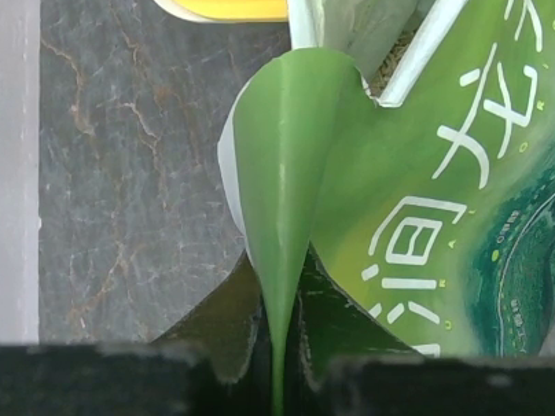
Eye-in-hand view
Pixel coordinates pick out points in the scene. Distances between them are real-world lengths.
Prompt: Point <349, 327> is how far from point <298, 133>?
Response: approximately 1.2 inches

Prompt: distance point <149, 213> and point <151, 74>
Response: approximately 4.4 inches

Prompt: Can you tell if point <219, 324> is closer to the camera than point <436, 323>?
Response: yes

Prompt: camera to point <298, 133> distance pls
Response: approximately 3.8 inches

